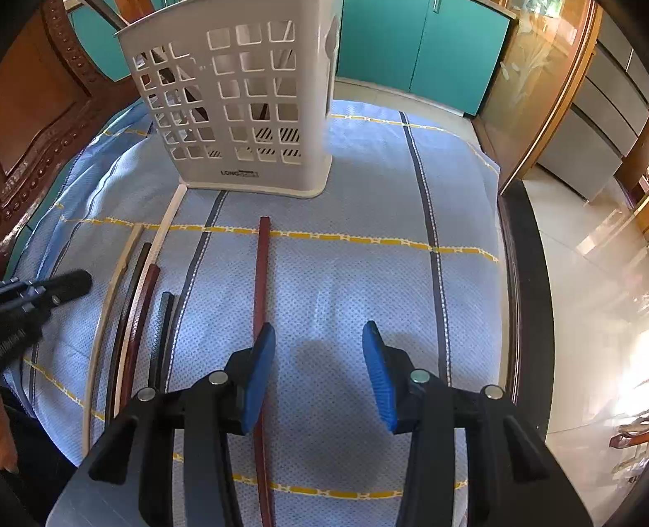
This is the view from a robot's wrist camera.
**Question:** Distance of the spot at pixel (430,383) from the lens?
A: 12.1 cm B: 7.3 cm
**Answer:** B

**Question:** How far back from the lens is the white basket at (237,104)?
A: 3.3 cm B: 5.2 cm C: 8.2 cm D: 13.1 cm
**Answer:** D

**Question:** What's the camera depth reading for the spot at pixel (355,335)?
A: 31.6 cm B: 14.6 cm
**Answer:** B

**Question:** How far do you reckon the white basket at (237,104) is from the spot at pixel (463,91)?
A: 68.2 cm B: 101.5 cm C: 151.1 cm
**Answer:** C

**Question:** Which one is less deep in the scene, the spot at pixel (298,461) or the spot at pixel (244,382)?
A: the spot at pixel (244,382) B: the spot at pixel (298,461)
**Answer:** A

**Question:** What is the depth value of the spot at pixel (311,175)?
A: 18.4 cm B: 12.4 cm C: 5.7 cm D: 8.4 cm
**Answer:** A

